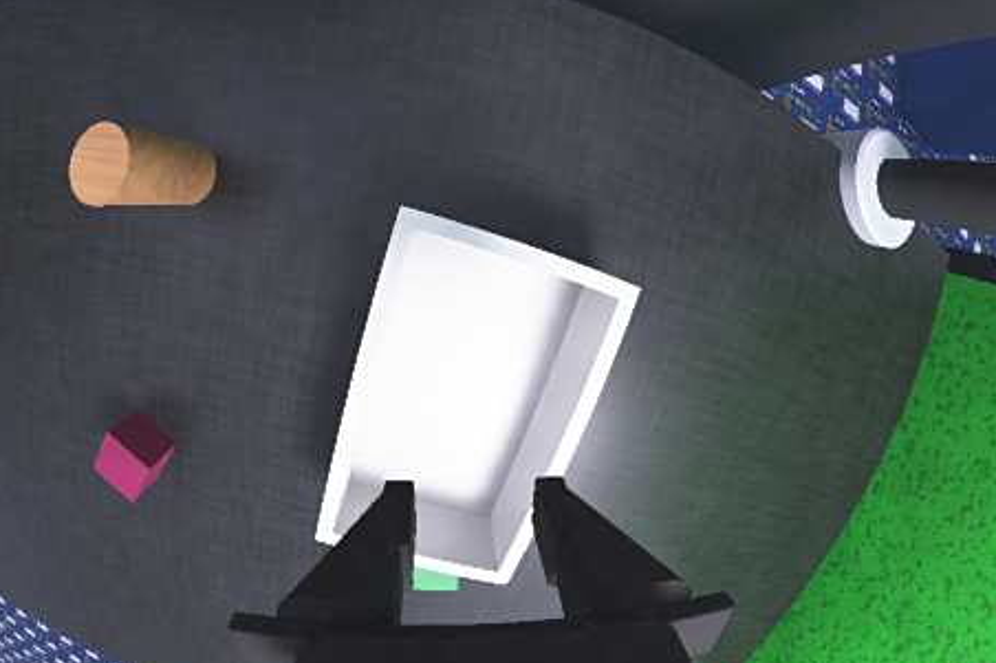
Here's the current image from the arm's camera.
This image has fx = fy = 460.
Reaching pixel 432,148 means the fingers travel 0.015 meters to the left, 0.125 meters up and 0.129 meters forward.
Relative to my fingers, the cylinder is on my left.
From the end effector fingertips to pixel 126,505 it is 0.311 meters.
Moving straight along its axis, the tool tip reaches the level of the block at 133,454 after 0.089 meters.
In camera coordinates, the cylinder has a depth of 0.153 meters.
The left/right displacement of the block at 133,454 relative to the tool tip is 0.203 meters to the left.
